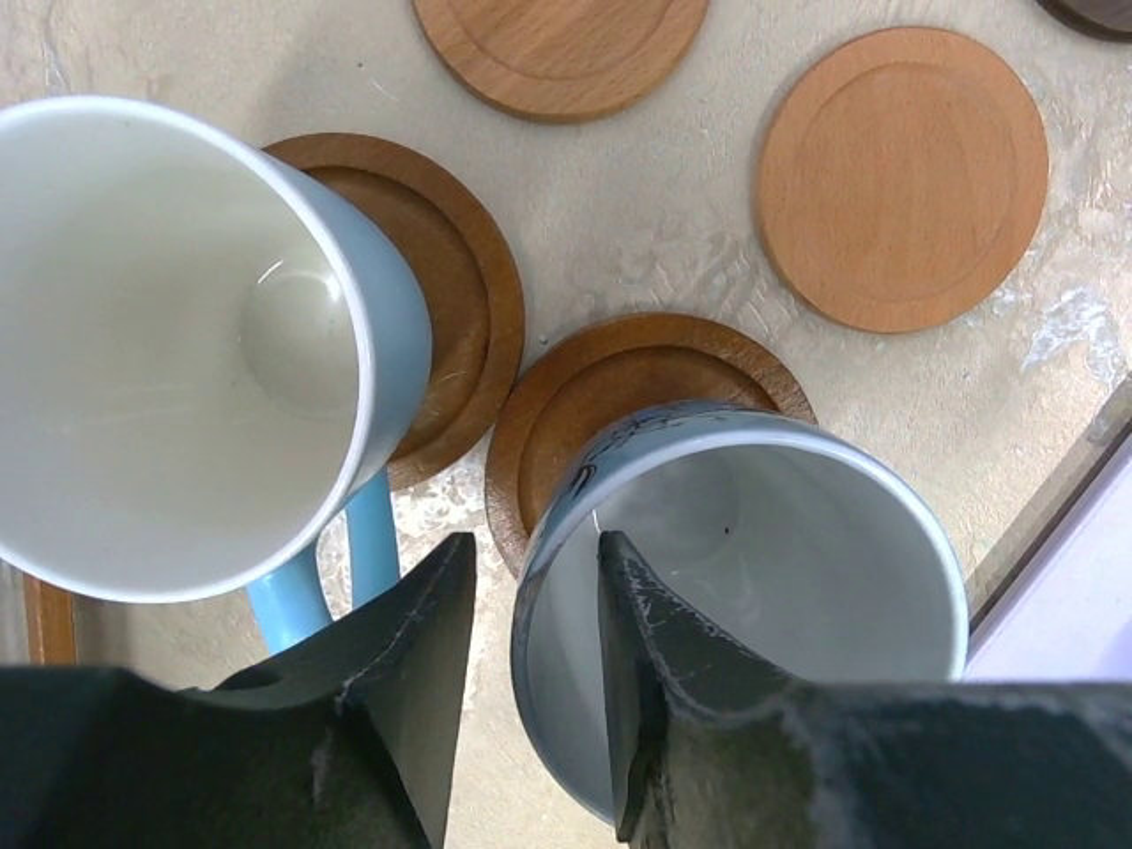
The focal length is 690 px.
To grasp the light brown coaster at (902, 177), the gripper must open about 3.5 inches.
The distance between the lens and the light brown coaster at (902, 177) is 8.2 inches.
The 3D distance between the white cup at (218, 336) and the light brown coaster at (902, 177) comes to 8.2 inches.
